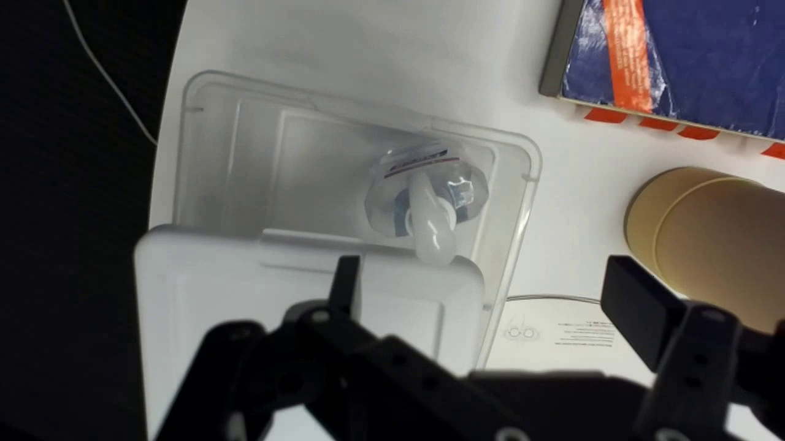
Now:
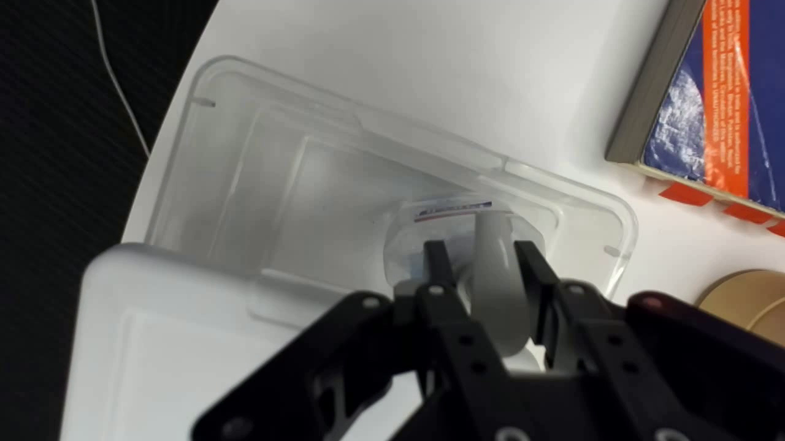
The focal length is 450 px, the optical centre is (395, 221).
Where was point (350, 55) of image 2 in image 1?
[307, 36]
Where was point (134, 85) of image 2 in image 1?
[119, 68]
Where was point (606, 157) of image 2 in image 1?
[539, 91]
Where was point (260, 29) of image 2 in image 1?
[227, 26]
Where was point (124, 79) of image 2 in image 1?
[108, 63]
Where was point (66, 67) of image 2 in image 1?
[51, 60]
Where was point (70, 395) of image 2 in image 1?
[146, 338]
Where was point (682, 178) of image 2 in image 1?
[596, 104]
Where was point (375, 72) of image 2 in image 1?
[331, 48]
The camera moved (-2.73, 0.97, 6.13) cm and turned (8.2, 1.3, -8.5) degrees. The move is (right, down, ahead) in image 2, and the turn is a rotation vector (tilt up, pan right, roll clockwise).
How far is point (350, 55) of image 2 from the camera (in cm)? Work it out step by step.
In image 1: (307, 36)
Lens distortion: small
With the camera's turn undone = (307, 36) rotated by (-8.2, -1.3, 8.5) degrees = (323, 96)
Disparity in y = 96 − 55 = 41 px
Pixels from centre = 96 − 221 = -125 px
Depth = (focal length × move down − pixels from centre × move ahead) / disparity = (450 × 0.97 − (-125) × 6.13) / 41 = (436.5 − (-766.25)) / 41 = 1202.75 / 41 = 29.3 cm
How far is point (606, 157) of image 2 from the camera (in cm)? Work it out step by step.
In image 1: (539, 91)
Lens distortion: small
With the camera's turn undone = (539, 91) rotated by (-8.2, -1.3, 8.5) degrees = (536, 180)
Disparity in x = 536 − 606 = -70 px
Pixels from centre = 536 − 395 = 141 px
Depth = (focal length × move right − pixels from centre × move ahead) / disparity = (450 × (-2.73) − 141 × 6.13) / (-70) = (-1228.5 − 864.33) / (-70) = -2092.83 / (-70) = 29.9 cm
